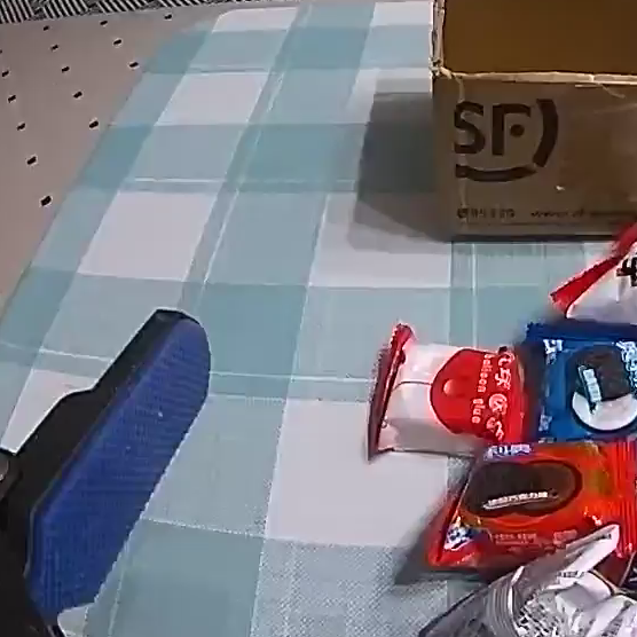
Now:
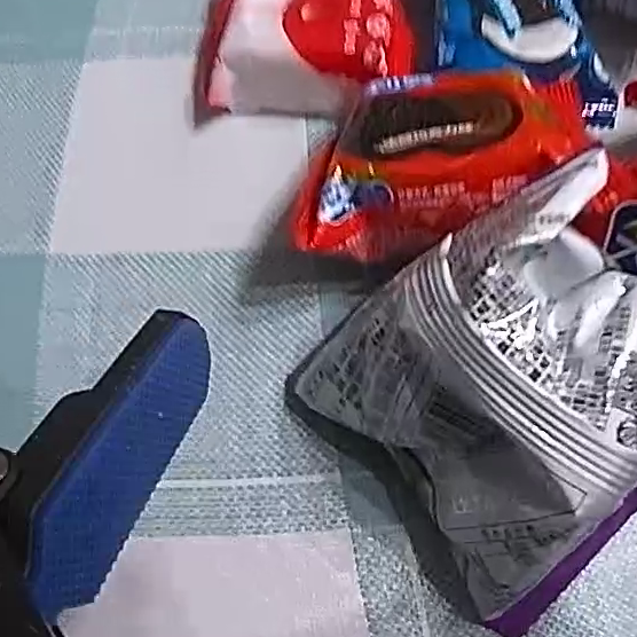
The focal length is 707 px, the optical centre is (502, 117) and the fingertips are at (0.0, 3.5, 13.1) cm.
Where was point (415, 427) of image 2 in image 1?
out of view
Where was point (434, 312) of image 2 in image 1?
[499, 618]
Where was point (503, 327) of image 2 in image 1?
[535, 631]
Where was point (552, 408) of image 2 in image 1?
out of view
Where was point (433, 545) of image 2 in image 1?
out of view
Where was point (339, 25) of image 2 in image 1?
[470, 400]
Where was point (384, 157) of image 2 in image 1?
[487, 513]
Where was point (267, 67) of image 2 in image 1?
[419, 426]
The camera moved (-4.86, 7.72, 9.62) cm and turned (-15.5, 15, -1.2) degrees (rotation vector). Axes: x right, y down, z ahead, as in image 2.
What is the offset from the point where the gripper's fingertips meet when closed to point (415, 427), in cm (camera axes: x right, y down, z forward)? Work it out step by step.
In image 1: out of view, so can't triangulate
Depth: about 15.0 cm
Right of the camera: about -2.0 cm
Down from the camera: about 7.1 cm
From the fingertips = (right, down, depth) - fingertips = (-2.0, 7.1, 15.0) - (0.0, 3.5, 13.1) = (-2.0, 3.6, 1.9) cm
Would the fingertips close on that exact spot? no
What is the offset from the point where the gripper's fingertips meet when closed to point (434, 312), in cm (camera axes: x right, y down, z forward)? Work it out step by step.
In image 1: (499, 618)
Lens distortion: large, but it mostly cancels out here
Without the rotation = (499, 618) rotated by (15.5, -15, 1.2) degrees = (314, 381)
Disparity in x = 314 - 434 = -120 px
Pixels from centre = 314 - 502 = -188 px
Depth = (focal length * move right - pixels from centre * move ahead) / disparity = (707 * (-4.86) - (-188) * 9.62) / (-120) = (-3436.02 - (-1808.56)) / (-120) = -1627.46 / (-120) = 13.6 cm
Right of the camera: about -1.4 cm
Down from the camera: about 3.9 cm
From the fingertips = (right, down, depth) - fingertips = (-1.4, 3.9, 13.6) - (0.0, 3.5, 13.1) = (-1.4, 0.4, 0.5) cm
Would the fingertips close on that exact spot? yes
